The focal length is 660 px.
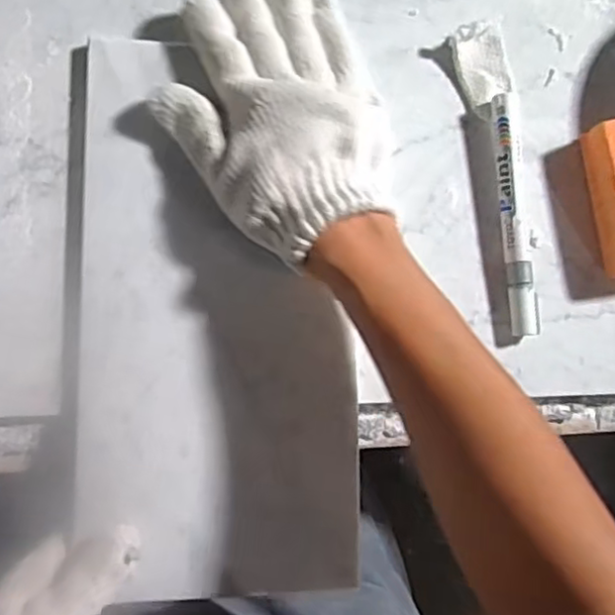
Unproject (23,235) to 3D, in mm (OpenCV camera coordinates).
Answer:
(-155, -39, 363)

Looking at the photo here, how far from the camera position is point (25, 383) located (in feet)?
1.167

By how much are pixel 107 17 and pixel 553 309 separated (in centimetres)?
31.5

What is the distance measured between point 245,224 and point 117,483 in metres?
0.152

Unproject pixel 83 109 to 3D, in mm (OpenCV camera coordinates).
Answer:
(-125, -110, 371)

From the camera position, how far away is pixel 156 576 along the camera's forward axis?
13.50 inches

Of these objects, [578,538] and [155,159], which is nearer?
[578,538]

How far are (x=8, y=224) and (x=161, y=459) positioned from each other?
0.500 ft

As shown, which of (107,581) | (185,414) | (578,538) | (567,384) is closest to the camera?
(578,538)

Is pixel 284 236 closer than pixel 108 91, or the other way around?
pixel 284 236

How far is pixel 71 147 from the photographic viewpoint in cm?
37.1

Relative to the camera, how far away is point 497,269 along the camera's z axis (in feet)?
1.318

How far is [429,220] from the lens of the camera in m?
0.402

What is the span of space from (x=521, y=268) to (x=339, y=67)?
0.516ft

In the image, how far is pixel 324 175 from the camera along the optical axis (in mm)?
338

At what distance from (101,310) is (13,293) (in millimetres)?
51

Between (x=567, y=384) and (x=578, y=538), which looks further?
(x=567, y=384)

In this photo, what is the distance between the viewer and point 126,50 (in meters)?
0.373

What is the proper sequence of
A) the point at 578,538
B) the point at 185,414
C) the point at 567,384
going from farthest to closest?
the point at 567,384, the point at 185,414, the point at 578,538

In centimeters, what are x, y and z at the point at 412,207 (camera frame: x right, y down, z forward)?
(6.3, -6.0, 40.0)

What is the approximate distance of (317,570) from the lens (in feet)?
1.146

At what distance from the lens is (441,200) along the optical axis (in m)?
0.405

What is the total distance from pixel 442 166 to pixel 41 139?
234 millimetres
